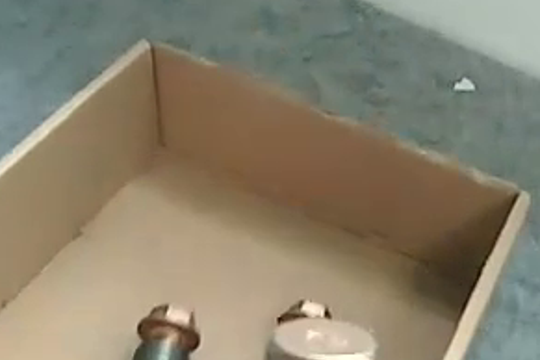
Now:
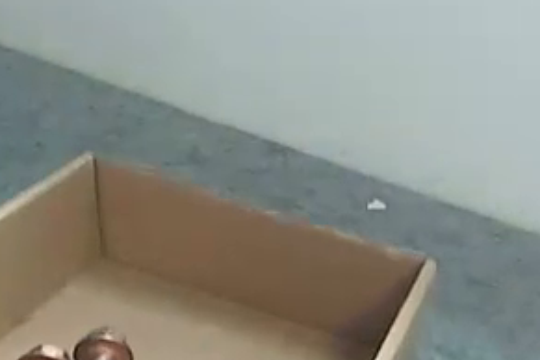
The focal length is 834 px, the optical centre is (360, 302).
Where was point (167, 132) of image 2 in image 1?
out of view
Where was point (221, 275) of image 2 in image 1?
[289, 188]
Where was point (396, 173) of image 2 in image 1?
[491, 45]
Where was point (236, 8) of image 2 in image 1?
out of view
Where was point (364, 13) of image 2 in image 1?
out of view
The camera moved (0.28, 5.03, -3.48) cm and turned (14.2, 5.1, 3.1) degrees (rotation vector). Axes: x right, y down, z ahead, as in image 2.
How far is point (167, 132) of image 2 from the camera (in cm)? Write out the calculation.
In image 1: out of view, so can't triangulate
Depth ≈ 48.7 cm
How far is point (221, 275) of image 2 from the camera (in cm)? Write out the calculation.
In image 1: (289, 188)
Lens distortion: small
Without the rotation = (289, 188) rotated by (-14.2, -5.1, -3.1) degrees = (213, 402)
Parallax in y = 402 - 275 = 127 px
Pixels from centre = 402 - 302 = 100 px
Depth = (focal length * move down - pixels from centre * move ahead) / parallax = (834 * 5.03 - 100 * (-3.48)) / 127 = (4195.02 - (-348)) / 127 = 4543.02 / 127 = 35.8 cm
